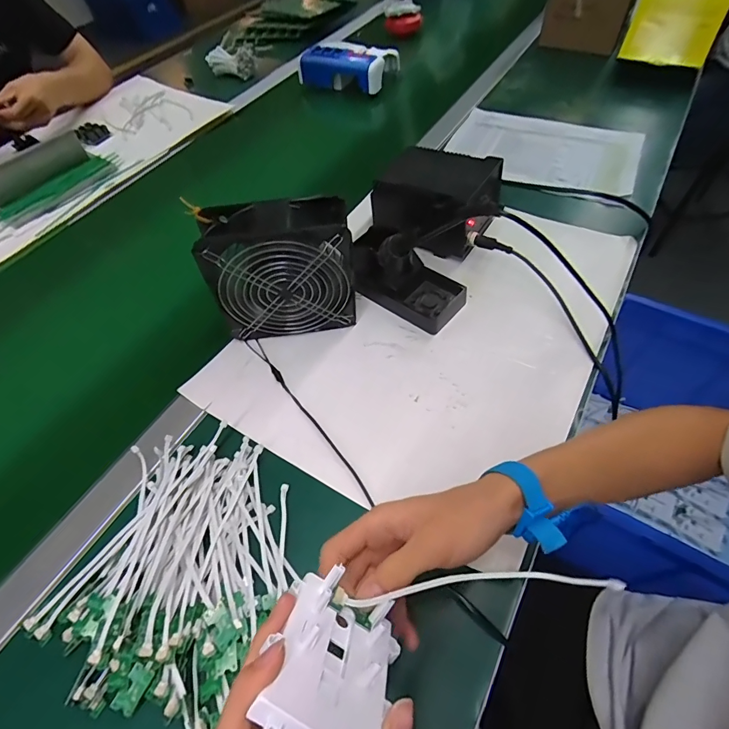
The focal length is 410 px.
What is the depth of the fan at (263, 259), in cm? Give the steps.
Endpoints: (191, 253), (351, 253)
Physical span ≈ 17.8 cm
Span in the image = 351 - 191 = 160 px
Distance from the camera = focal length × physical span / span in the image = 410 × 17.8 / 160 = 45.6 cm
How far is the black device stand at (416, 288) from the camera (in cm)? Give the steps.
Endpoints: (354, 243), (452, 317)
Physical span ≈ 15.4 cm
Span in the image = √((452 - 354)² + (317 - 243)²) = 123 px
Distance from the camera = focal length × physical span / span in the image = 410 × 15.4 / 123 = 51.3 cm
